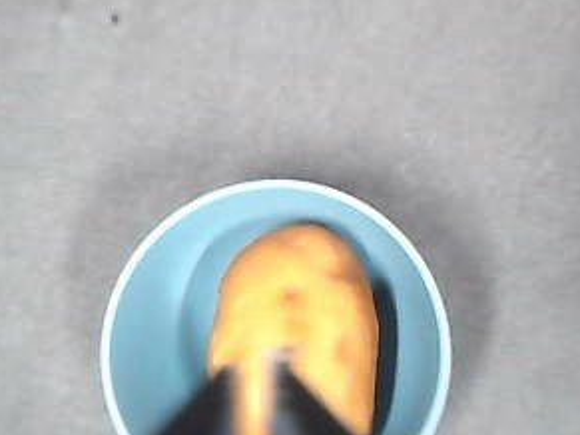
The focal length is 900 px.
What's the distance from my viewpoint to the potato at (299, 336)?
A. 30 centimeters
B. 19 centimeters
C. 50 centimeters
A.
Relative to the camera, is pixel (222, 0) nearer than pixel (144, 368)?
A. Yes
B. No
B.
Which has the lower depth value, the blue bowl at (148, 336) or pixel (293, 74)?
A. the blue bowl at (148, 336)
B. pixel (293, 74)
A.
camera distance: pixel (212, 334) less than pixel (2, 16)?
A. Yes
B. No
A.
farther from camera: pixel (363, 286) or pixel (192, 120)?
A. pixel (363, 286)
B. pixel (192, 120)
B.
Determine the distance from the potato at (299, 336) to pixel (363, 286).
A. 3 centimeters
B. 6 centimeters
A.
